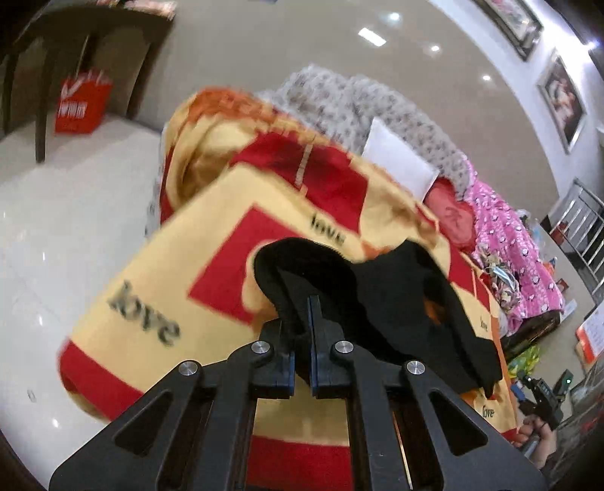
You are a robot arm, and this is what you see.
Depth reading at the white pillow, in millimeters? Digits only.
Answer: 869
Would you say the red cushion sits under 400 millimeters away from the camera? Write 1 for yes and 0 for no.
Answer: 0
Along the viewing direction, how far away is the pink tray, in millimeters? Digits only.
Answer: no pink tray visible
